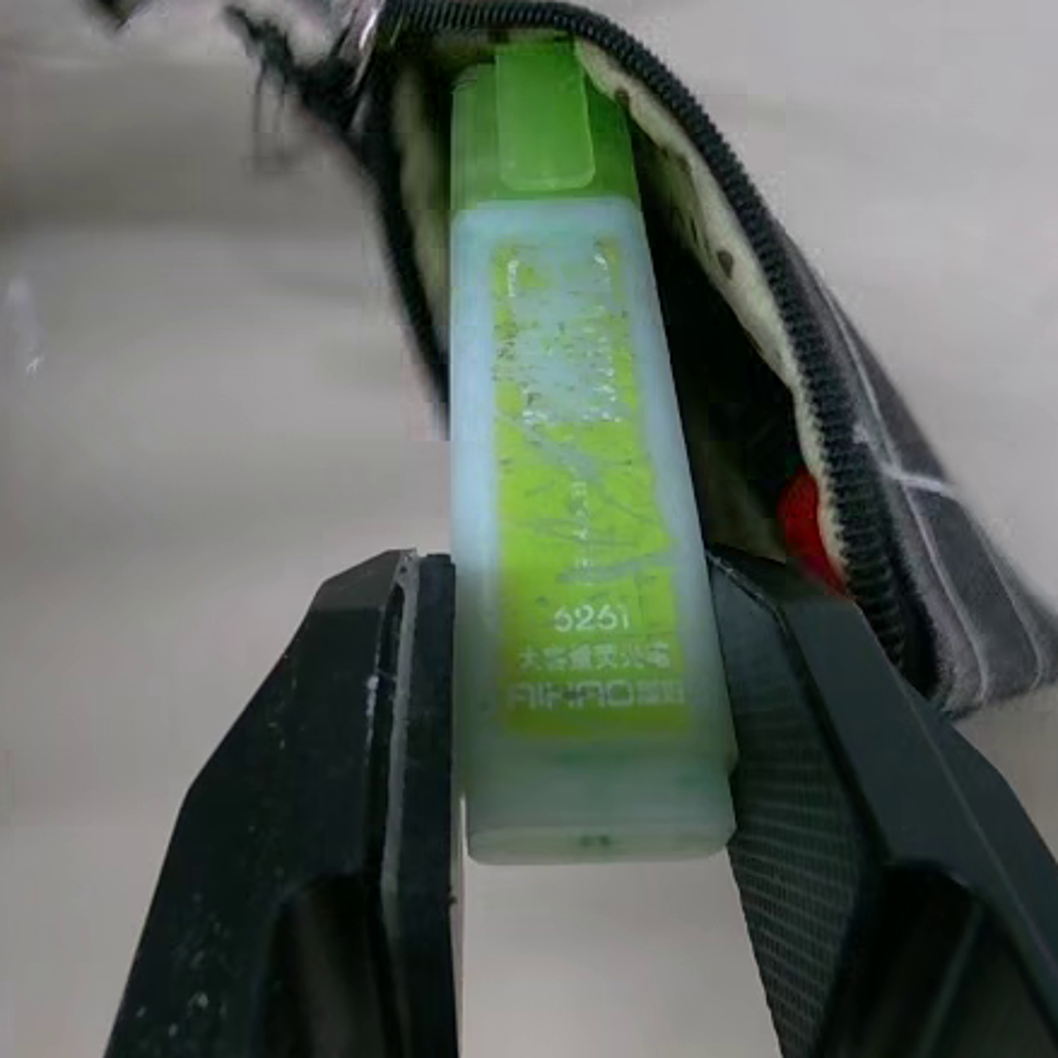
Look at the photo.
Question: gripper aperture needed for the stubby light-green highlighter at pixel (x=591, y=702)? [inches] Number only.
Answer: 1

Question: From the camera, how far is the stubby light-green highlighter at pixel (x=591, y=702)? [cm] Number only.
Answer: 8

